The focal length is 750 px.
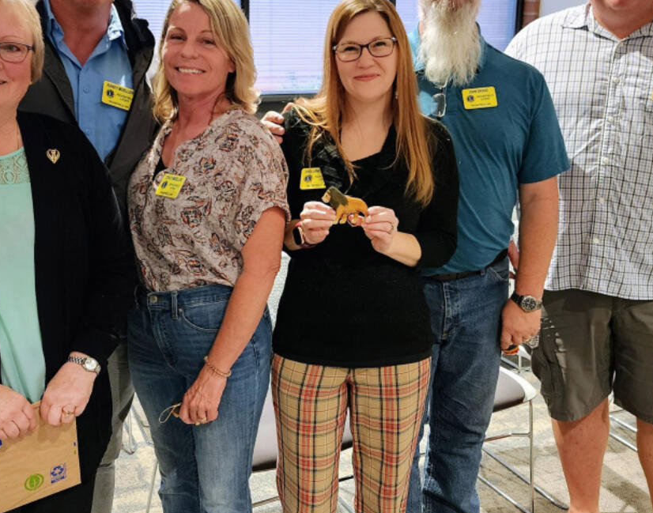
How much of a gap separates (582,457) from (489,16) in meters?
6.00

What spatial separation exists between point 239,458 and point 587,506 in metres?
1.40

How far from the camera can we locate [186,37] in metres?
1.67

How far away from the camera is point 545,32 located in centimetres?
239

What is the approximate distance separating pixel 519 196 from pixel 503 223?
13 cm

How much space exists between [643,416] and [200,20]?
5.95 feet

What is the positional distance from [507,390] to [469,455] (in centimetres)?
48

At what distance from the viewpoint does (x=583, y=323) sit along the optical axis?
93.9 inches

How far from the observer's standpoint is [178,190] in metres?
1.64

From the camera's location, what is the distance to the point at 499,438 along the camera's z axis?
291 cm

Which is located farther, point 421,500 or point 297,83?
point 297,83

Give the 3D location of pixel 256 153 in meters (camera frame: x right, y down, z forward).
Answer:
(-0.16, -0.23, 1.66)

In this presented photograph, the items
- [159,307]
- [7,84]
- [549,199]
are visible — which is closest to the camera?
[7,84]

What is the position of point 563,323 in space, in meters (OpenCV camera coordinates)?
(0.74, 0.21, 2.40)

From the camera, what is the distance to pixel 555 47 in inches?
92.3

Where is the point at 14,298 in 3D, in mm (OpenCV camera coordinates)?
(-622, 84, 1475)

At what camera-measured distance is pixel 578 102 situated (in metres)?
2.29

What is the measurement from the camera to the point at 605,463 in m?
3.18

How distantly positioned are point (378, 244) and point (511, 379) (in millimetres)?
1249

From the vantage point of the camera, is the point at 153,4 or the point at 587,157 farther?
the point at 153,4

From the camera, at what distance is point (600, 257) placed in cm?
228

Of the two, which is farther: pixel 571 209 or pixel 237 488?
pixel 571 209

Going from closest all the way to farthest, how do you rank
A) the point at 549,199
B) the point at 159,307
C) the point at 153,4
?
1. the point at 159,307
2. the point at 549,199
3. the point at 153,4
